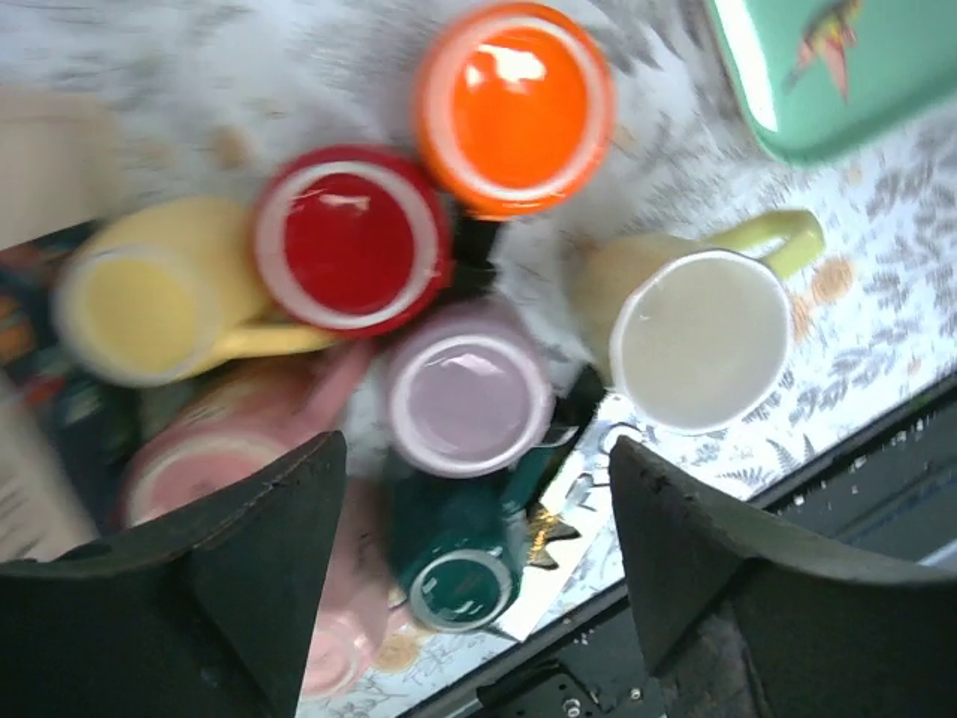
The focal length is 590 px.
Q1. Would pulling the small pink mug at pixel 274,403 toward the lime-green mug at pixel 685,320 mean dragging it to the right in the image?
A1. Yes.

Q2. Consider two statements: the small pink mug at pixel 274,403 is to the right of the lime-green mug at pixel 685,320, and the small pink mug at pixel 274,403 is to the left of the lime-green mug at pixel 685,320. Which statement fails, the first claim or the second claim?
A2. The first claim.

